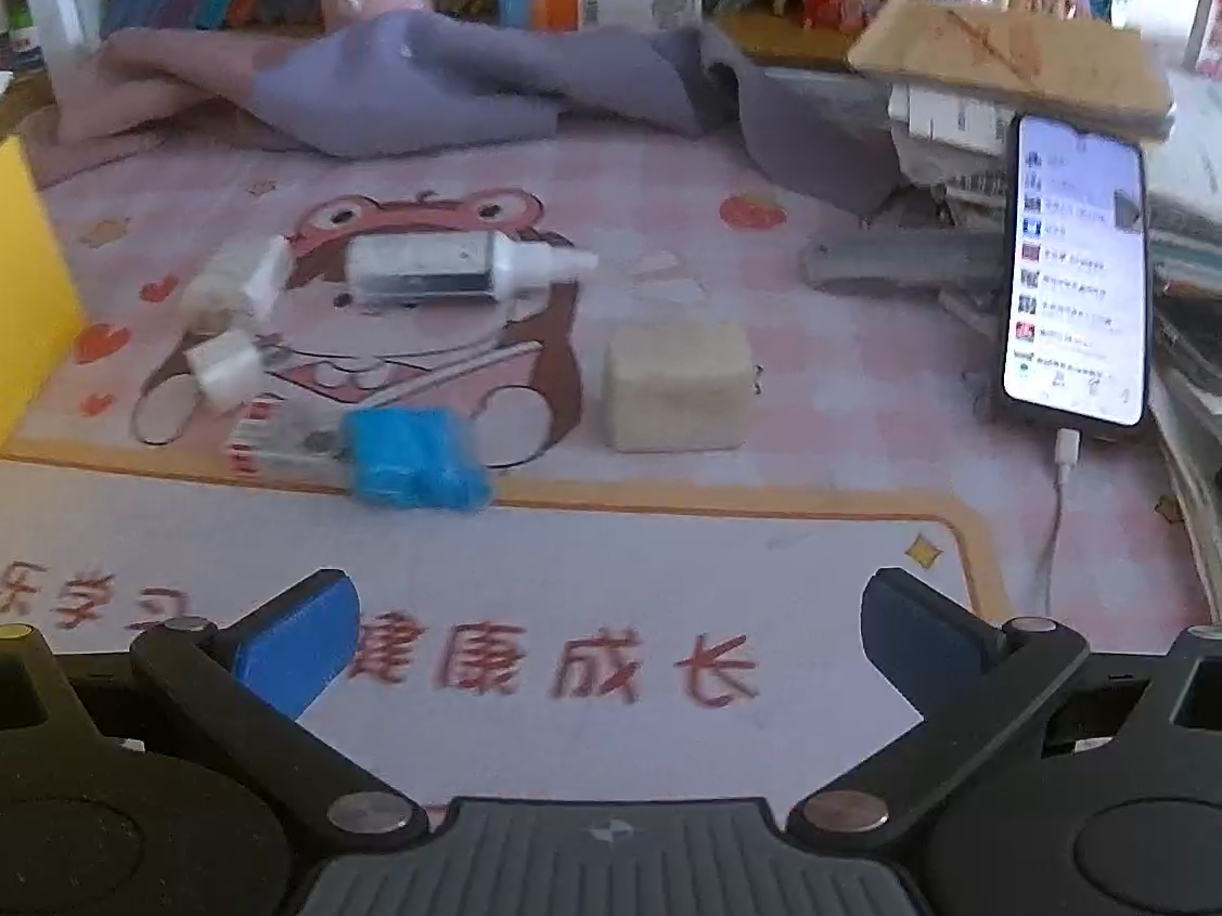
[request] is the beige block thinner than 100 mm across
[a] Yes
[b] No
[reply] [a]
